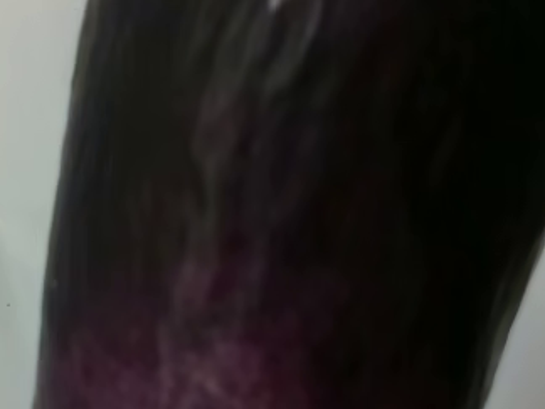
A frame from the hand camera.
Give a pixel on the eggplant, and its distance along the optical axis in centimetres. column 303, row 236, 7.0cm
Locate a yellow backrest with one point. I can't see the yellow backrest here.
